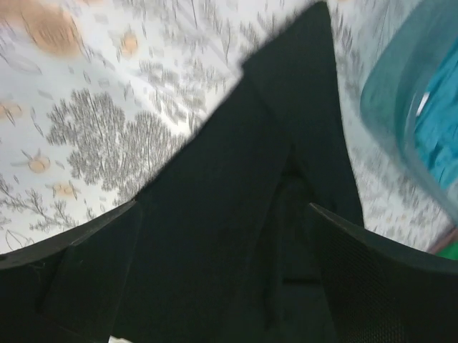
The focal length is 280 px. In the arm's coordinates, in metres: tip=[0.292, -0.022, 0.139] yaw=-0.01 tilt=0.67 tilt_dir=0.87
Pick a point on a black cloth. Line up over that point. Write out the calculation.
Black cloth: at (222, 271)
Where the gripper would land: (159, 148)
Offset right in the picture ≈ 0.062 m
Offset up in the picture ≈ -0.158 m
Picture right, in the arm's axes = (cos(yaw), sin(yaw)) = (cos(-0.01), sin(-0.01)) = (1.000, -0.010)
Picture up, in the arm's axes = (-sin(yaw), cos(yaw)) = (0.010, 1.000)
Move = offset right × picture right + offset up × picture up = 0.062 × (1.000, -0.010) + (-0.158) × (0.010, 1.000) = (0.060, -0.159) m
New position = tip + move = (0.292, -0.022) + (0.060, -0.159) = (0.352, -0.181) m
Distance to move = √(0.060² + (-0.159)²) = 0.170 m
Already lined up (within 0.02 m)? 0.170 ≥ 0.02, so no
